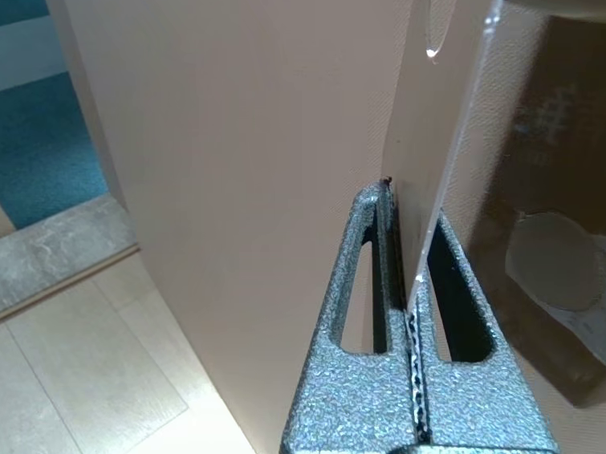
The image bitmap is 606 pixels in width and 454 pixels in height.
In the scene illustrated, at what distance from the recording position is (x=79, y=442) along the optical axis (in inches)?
39.81

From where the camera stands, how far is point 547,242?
6.56 inches

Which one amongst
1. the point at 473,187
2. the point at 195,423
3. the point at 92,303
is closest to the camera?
the point at 473,187

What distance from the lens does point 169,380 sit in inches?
43.00

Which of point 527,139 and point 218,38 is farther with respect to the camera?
point 218,38

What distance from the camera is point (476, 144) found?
181 millimetres

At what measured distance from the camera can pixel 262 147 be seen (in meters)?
0.376

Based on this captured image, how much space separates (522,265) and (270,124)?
0.213 meters

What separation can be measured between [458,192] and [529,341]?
63 mm

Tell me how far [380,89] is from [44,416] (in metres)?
1.071

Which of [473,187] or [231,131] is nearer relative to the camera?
[473,187]

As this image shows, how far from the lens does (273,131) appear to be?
0.348 metres

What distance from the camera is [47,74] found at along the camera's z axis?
1.894 metres

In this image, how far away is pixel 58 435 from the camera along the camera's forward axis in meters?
1.022

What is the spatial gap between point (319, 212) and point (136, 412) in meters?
0.876

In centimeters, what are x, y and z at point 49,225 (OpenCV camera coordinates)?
(-65.2, -0.4, 138.2)

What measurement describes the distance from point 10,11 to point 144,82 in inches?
79.64

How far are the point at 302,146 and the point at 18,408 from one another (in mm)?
1015

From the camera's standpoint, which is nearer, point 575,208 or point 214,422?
point 575,208

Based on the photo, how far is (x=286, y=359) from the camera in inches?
21.54

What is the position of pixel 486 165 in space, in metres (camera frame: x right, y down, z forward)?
(0.065, -0.022, 0.180)

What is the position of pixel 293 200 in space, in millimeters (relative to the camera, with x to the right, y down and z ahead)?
(-7, -19, 363)

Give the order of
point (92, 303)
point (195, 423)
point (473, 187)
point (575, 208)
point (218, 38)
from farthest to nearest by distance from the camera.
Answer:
point (92, 303) > point (195, 423) > point (218, 38) > point (473, 187) > point (575, 208)
